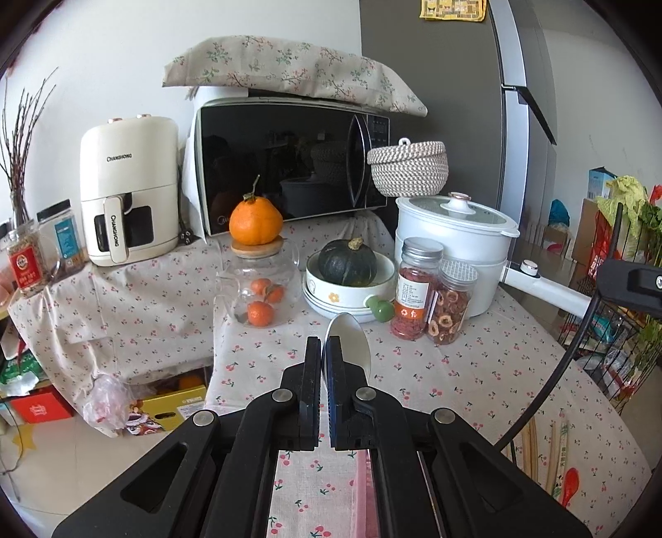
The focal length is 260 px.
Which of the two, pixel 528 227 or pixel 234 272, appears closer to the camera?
pixel 234 272

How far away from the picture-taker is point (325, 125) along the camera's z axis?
0.467 metres

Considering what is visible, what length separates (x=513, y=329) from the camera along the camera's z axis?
0.373 meters

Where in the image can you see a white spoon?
(350,344)

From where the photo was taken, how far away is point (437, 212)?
14.80 inches

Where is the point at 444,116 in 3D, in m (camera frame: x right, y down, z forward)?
(0.352, -0.474, 0.569)

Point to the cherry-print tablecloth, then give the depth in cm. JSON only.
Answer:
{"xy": [476, 373], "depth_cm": 30.1}

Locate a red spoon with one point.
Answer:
(570, 484)

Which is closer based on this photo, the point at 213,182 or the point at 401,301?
the point at 401,301

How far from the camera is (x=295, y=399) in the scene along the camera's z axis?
0.251 ft

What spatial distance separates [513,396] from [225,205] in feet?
1.841

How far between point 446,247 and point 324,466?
33.1cm

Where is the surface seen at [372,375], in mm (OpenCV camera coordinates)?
(65, 127, 314)

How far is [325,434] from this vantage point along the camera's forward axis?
235 mm

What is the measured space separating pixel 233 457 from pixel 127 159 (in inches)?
20.01

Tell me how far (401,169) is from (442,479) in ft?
1.531

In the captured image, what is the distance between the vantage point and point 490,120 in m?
0.460

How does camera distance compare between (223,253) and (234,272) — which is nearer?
(234,272)

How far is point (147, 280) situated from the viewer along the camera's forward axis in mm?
422

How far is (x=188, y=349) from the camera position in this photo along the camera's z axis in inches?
19.34
